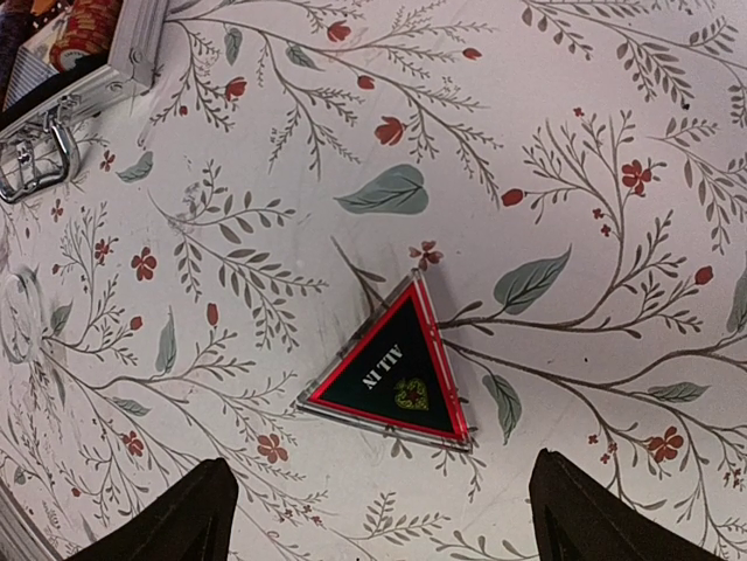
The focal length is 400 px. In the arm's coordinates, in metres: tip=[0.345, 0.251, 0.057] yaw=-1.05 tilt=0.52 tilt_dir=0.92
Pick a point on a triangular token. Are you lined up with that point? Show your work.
Triangular token: pixel (388, 382)
Where the gripper would land: (406, 425)
Error right in the image ≈ -0.006 m
Error up in the image ≈ 0.016 m
Image right, in the arm's axes = (cos(yaw), sin(yaw)) = (cos(-1.05), sin(-1.05)) = (0.498, -0.867)
Image up, in the arm's axes = (-sin(yaw), cos(yaw)) = (0.867, 0.498)
Move = error right · image right + error up · image up = -0.006 · (0.498, -0.867) + 0.016 · (0.867, 0.498) = (0.011, 0.013) m
Target = tip + move = (0.345, 0.251) + (0.011, 0.013) = (0.356, 0.264) m
Length of the move = √(0.011² + 0.013²) = 0.017 m
Lined up (within 0.02 m)? 0.017 < 0.02, so yes
